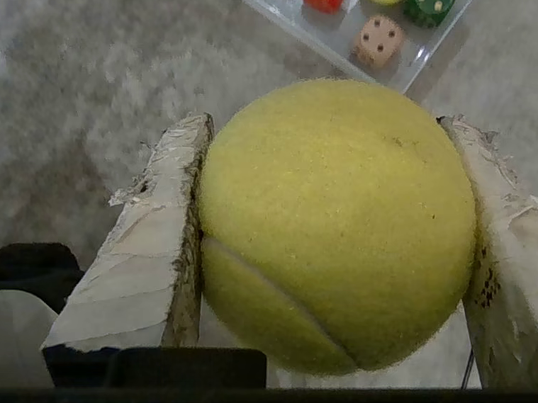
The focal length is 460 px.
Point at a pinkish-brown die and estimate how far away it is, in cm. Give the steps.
Pixel: (380, 37)
Edge pixels: (360, 29), (395, 53)
Apparent span = √((395 − 360)² + (53 − 29)²) = 42 px
Actual span ≈ 4.9 cm
Depth = focal length × actual span ÷ apparent span = 460 × 4.9 ÷ 42 = 53.7 cm
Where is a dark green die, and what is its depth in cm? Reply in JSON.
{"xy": [428, 1], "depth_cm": 52.7}
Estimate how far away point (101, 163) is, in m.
0.594
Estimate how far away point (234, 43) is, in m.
0.591
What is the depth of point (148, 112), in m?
0.593
